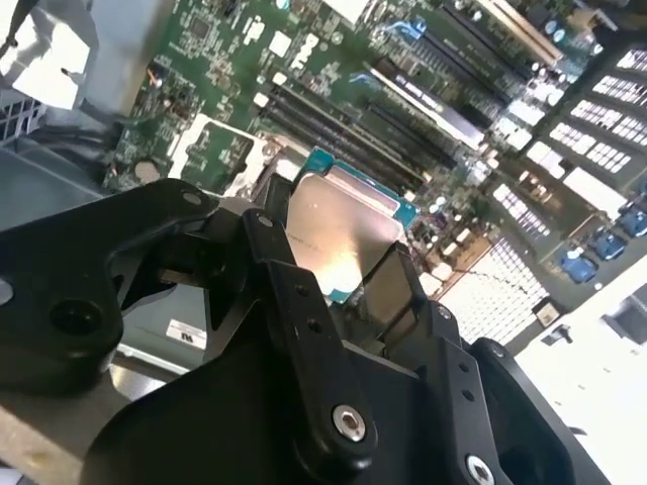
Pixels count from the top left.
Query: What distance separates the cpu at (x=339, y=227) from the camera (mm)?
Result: 143 mm
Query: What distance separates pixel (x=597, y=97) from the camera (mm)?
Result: 290 mm
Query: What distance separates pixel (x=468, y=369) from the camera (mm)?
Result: 90 mm
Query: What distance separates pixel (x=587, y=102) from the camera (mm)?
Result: 296 mm
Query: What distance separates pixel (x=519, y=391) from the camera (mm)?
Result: 98 mm
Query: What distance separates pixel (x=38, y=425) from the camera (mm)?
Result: 53 mm
